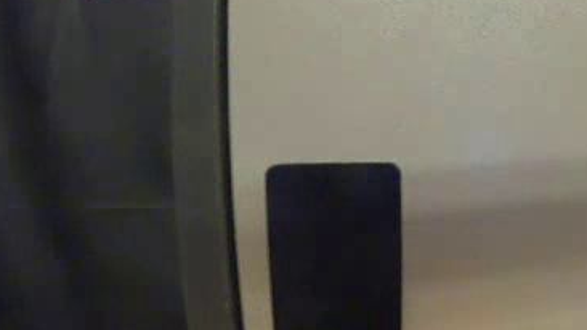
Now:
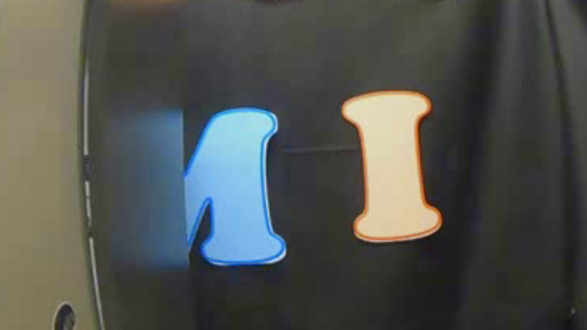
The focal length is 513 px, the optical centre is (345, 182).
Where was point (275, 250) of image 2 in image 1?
hidden
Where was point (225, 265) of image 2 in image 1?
hidden
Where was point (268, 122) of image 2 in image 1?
hidden
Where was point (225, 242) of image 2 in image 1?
hidden
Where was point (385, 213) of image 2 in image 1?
out of view
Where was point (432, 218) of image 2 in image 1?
out of view
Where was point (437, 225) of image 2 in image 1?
out of view
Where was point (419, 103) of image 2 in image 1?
out of view
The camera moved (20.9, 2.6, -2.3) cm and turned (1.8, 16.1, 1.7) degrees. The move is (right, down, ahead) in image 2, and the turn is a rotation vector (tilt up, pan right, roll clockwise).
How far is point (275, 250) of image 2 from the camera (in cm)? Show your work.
Same point in image 1: hidden, so can't triangulate
Estimated depth ~ 82.0 cm
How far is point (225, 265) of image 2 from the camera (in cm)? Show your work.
Same point in image 1: hidden, so can't triangulate
Estimated depth ~ 81.2 cm
